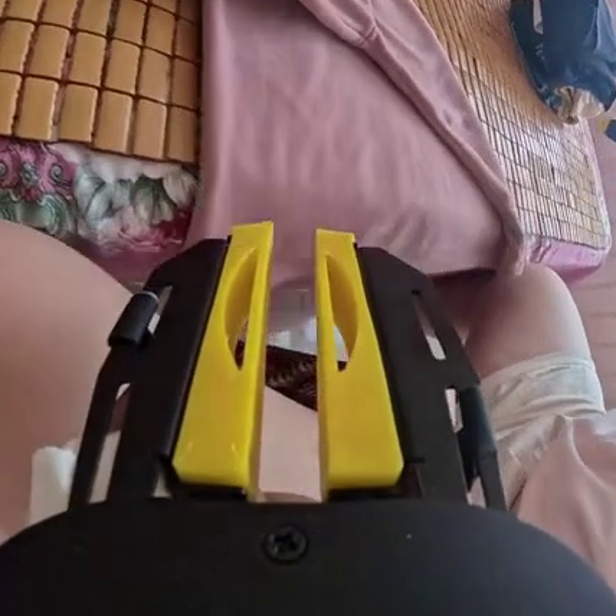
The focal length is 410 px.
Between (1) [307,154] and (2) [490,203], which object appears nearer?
(1) [307,154]

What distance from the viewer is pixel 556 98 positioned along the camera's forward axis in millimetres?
867

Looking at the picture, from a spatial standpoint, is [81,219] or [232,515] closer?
[232,515]

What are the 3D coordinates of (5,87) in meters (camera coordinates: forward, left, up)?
(0.191, 0.198, 0.132)

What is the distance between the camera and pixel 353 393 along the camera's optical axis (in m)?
0.079

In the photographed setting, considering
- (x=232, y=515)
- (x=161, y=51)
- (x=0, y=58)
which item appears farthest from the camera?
(x=161, y=51)

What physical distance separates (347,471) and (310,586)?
2.2cm

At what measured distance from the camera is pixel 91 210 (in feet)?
0.860

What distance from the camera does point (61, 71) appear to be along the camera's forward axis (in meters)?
0.213

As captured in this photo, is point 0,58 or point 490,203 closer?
point 0,58

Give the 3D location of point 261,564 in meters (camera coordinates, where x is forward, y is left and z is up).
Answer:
(0.051, 0.006, -0.036)

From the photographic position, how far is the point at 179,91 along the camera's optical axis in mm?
270

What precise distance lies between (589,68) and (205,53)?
0.941 metres

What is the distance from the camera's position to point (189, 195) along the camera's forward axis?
29.4cm

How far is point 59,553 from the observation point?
4.8cm

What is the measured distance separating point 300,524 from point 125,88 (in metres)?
0.290

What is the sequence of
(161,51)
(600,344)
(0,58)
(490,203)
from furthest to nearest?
(600,344) → (490,203) → (161,51) → (0,58)

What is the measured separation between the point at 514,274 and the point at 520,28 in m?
0.736

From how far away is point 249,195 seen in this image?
12.18 inches

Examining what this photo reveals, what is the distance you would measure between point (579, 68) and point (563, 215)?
0.358 meters

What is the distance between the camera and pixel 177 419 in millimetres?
73

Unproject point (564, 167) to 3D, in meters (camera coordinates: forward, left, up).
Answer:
(0.901, -0.682, 0.339)

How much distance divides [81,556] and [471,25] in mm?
904
